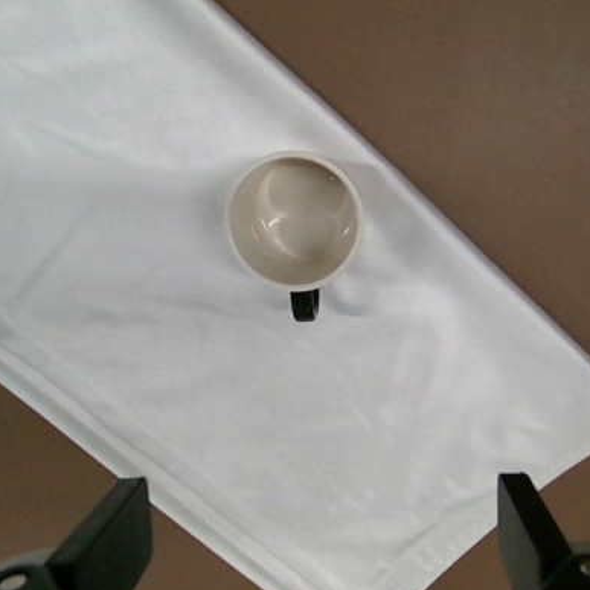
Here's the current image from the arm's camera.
Prompt: To tow the cloth at 104,206 further from the centre of the photo, which side of it should the rope be tied to, left or right?
Response: left

Prompt: Suppose the mug is slid to the right in the camera's view while the gripper stays still. Relative to the gripper, is the mug moving away from it or toward it?
Response: toward it

